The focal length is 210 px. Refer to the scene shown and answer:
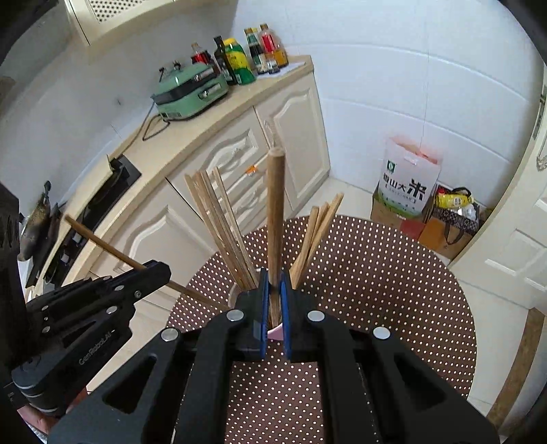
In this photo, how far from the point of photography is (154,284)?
5.09 inches

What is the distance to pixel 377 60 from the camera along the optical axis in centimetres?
54.8

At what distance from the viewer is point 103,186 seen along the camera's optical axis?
57.1 cm

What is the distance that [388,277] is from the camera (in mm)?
284

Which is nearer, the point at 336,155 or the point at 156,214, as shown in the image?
the point at 156,214

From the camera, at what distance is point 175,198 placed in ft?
2.017

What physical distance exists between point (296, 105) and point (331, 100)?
0.640 feet

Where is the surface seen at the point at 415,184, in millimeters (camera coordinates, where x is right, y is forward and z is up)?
(578, 708, 157)

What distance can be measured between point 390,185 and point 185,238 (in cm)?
86.6

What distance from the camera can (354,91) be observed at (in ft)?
2.429

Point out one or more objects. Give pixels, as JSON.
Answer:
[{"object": "cup", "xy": [275, 333]}]

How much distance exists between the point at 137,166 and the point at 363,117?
3.144ft

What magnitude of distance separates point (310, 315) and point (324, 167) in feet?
4.085

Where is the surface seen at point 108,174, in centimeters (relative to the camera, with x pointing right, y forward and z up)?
(-52.3, 50.6, 15.4)

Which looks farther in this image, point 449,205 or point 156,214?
point 449,205

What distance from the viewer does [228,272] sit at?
0.374m

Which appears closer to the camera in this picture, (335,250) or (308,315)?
(308,315)

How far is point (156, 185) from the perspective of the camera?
541 mm
